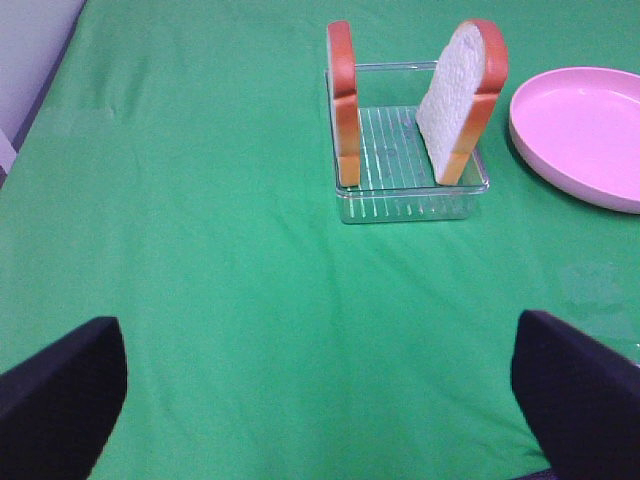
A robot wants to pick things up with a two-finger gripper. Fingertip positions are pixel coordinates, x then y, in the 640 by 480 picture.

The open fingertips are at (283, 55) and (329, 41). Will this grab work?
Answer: No

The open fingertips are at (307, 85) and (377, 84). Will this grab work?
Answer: Yes

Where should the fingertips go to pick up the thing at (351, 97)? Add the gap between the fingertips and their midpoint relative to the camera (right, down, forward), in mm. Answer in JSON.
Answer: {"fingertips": [[316, 77], [363, 72]], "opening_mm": 42, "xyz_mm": [20, -126, 435]}

